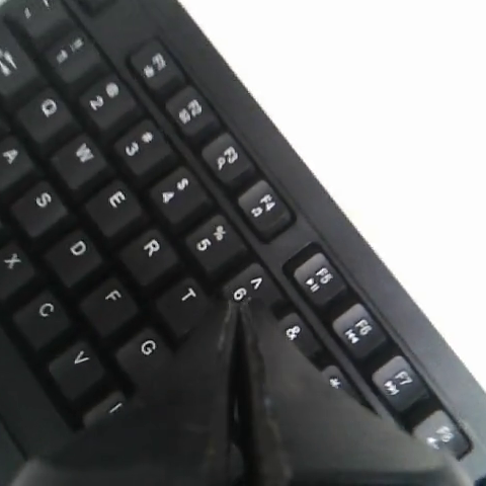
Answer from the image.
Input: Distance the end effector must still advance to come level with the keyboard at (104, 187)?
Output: About 54 mm.
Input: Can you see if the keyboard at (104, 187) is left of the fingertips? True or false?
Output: True.
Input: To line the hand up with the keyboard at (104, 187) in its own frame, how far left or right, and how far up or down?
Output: Left by 41 mm, then up by 28 mm.
